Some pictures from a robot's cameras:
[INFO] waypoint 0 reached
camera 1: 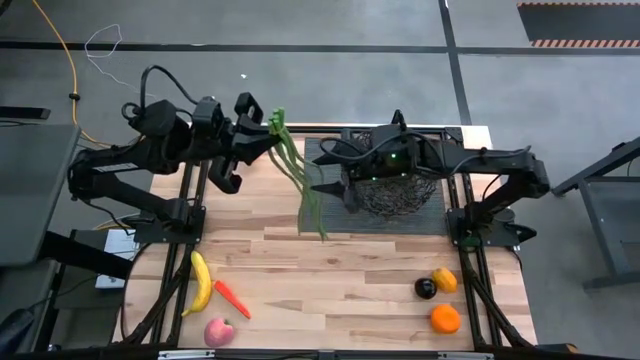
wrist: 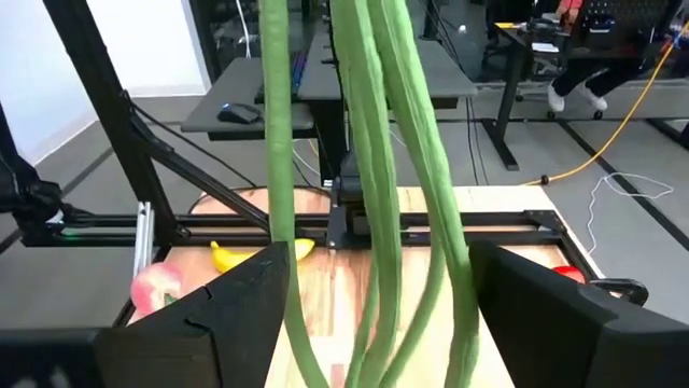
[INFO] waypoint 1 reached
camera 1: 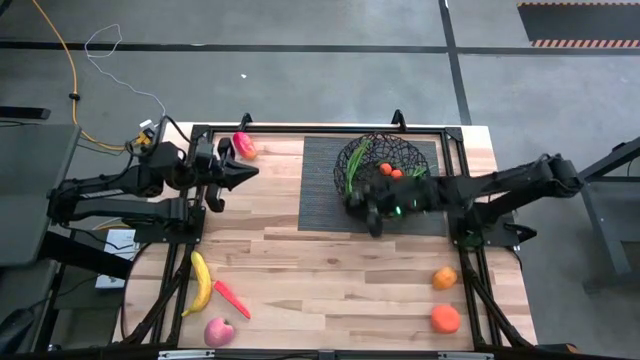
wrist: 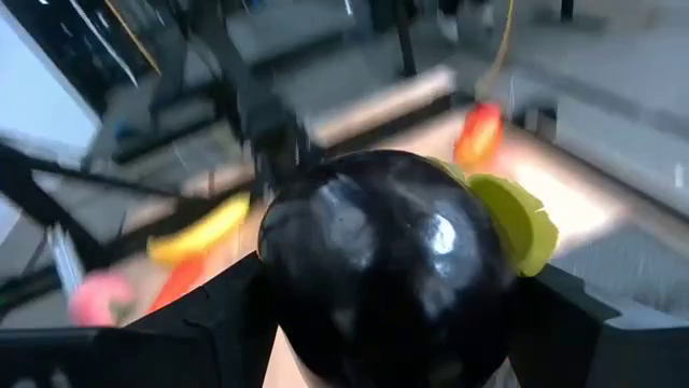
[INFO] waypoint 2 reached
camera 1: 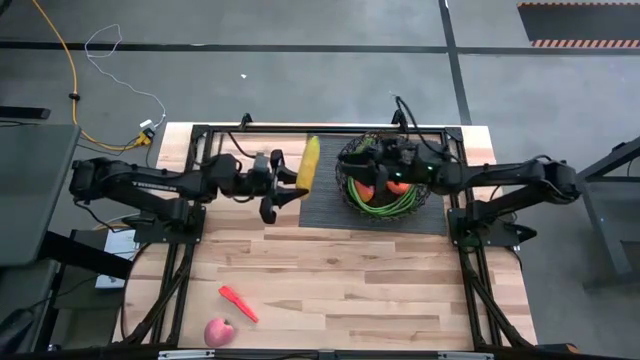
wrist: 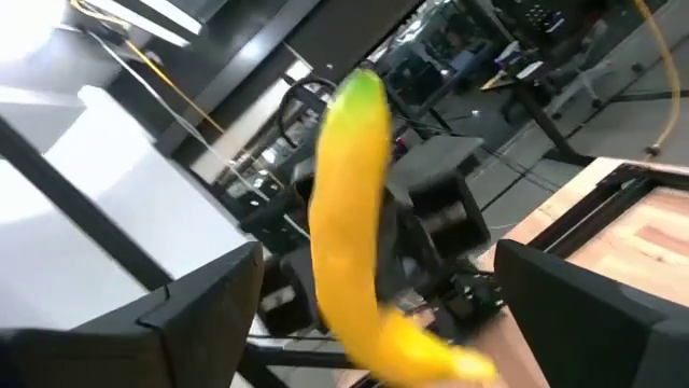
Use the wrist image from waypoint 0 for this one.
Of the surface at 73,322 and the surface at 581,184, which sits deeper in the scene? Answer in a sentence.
When the surface at 73,322 and the surface at 581,184 are compared by camera distance, the farther is the surface at 581,184.
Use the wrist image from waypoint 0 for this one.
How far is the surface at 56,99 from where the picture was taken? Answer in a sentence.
The z-distance from the camera to the surface at 56,99 is 2.58 m.
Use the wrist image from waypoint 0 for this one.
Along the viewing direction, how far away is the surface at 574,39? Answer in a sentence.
The depth of the surface at 574,39 is 1.88 m.
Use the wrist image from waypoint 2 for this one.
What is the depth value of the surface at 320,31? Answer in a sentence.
From the lens, the surface at 320,31 is about 3.27 m away.
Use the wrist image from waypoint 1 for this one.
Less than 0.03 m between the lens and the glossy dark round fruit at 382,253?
nope
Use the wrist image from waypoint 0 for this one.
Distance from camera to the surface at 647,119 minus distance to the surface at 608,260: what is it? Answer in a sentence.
From the viewpoint, the surface at 647,119 is farther than the surface at 608,260 by approximately 1.23 m.
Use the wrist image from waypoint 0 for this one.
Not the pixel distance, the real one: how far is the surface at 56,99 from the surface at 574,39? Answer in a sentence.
The actual distance between the surface at 56,99 and the surface at 574,39 is close to 3.50 m.
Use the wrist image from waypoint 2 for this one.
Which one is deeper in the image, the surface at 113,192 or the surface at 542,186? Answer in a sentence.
Comparing the surface at 113,192 and the surface at 542,186, the more distant object is the surface at 113,192.
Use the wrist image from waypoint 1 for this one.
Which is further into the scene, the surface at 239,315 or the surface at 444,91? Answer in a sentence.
Of the surface at 239,315 and the surface at 444,91, the camera is farther from the surface at 444,91.
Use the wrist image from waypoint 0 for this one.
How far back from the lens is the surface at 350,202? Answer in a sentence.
The surface at 350,202 lies at roughly 0.60 m from the camera.
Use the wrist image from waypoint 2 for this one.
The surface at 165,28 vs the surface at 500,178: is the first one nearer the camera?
yep
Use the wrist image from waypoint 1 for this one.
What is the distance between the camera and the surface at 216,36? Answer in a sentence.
The depth of the surface at 216,36 is 0.58 m.
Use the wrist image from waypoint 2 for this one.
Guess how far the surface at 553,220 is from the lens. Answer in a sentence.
From the lens, the surface at 553,220 is about 0.66 m away.
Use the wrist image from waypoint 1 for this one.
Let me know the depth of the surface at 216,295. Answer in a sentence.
The surface at 216,295 has a depth from the camera of 0.07 m.
